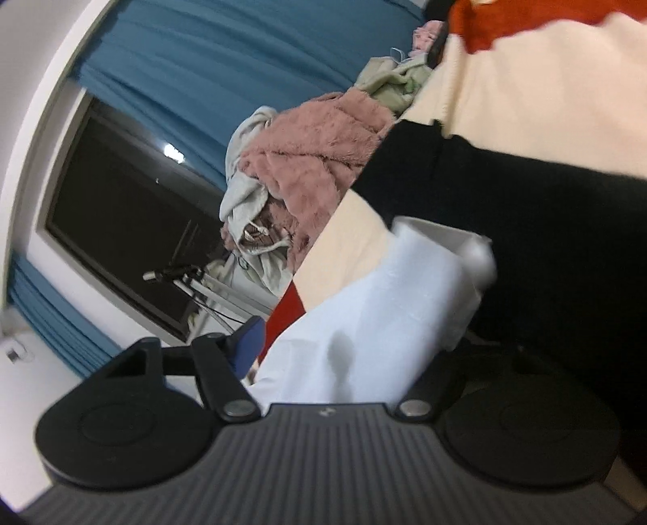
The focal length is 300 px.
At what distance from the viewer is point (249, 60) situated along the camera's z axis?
1.23 meters

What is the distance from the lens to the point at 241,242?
95.4 cm

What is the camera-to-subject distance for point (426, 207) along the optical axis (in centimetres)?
17.7

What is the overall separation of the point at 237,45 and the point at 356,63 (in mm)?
610

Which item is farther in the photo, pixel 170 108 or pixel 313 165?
pixel 170 108

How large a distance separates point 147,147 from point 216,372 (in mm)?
1803

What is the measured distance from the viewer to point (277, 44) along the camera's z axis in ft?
3.94

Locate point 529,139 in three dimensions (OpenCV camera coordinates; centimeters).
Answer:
(10.0, -5.5, 11.8)

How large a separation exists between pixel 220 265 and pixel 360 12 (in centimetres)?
152.5

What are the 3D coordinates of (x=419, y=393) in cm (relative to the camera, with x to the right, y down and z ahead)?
(2.1, 3.3, 6.0)

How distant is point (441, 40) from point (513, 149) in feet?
2.52

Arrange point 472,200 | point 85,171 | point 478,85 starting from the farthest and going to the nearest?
point 85,171
point 478,85
point 472,200

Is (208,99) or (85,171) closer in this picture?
(208,99)

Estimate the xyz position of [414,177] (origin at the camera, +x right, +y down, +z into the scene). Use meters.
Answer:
(0.062, -0.053, 0.208)

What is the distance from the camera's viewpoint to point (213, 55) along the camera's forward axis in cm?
121.1

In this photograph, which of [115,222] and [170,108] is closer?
[170,108]

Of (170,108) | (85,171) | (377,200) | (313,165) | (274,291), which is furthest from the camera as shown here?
(85,171)

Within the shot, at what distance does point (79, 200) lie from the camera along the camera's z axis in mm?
1426

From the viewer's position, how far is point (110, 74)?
3.725 ft

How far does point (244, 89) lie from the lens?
1.26m

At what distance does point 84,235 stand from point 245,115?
1.31 m

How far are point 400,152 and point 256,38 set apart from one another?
1.41m

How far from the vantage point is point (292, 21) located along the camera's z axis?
1.19 meters
